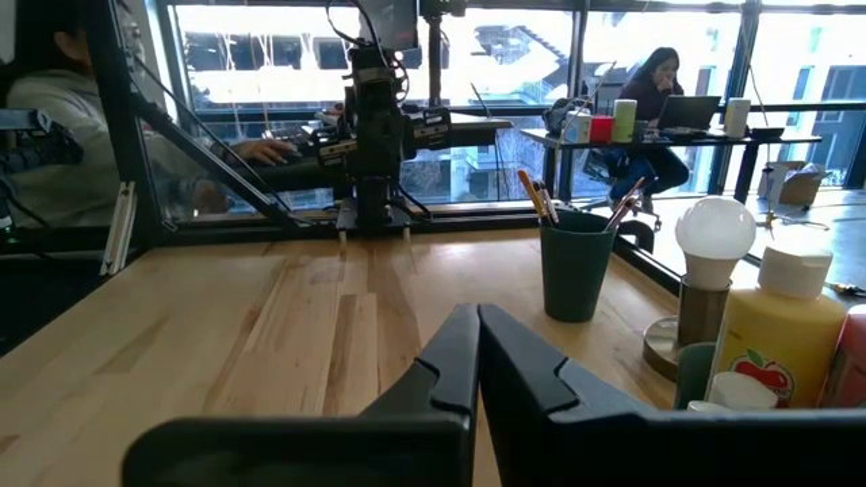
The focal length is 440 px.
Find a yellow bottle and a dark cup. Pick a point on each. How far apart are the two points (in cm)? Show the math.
Yellow bottle: at (782, 319), depth ≈ 21.3 cm
Dark cup: at (575, 244), depth ≈ 43.6 cm
Gap across the image ≈ 5.1 cm
Depth gap = 43.6 - 21.3 = 22.3 cm
Distance = sqrt(gap across the image^2 + depth gap^2) = sqrt(5.1^2 + 22.3^2) = 22.9 cm
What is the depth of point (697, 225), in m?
0.360
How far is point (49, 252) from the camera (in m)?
0.690
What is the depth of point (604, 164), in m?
3.342
